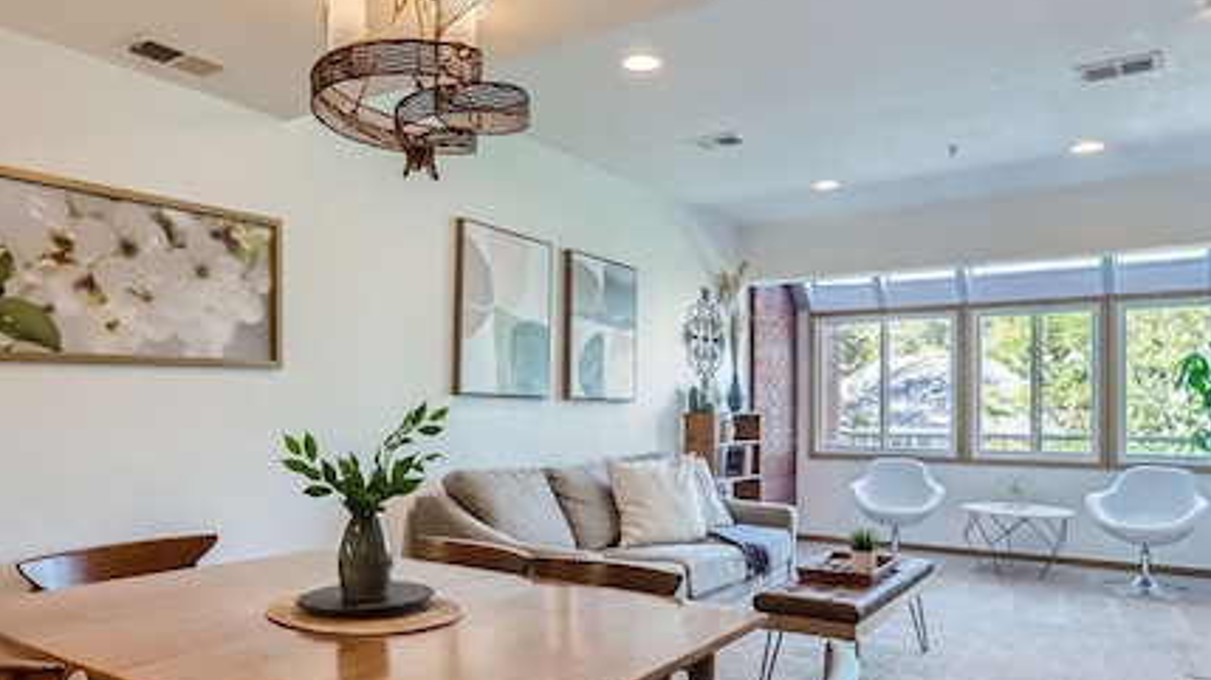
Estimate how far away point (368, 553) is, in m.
1.918
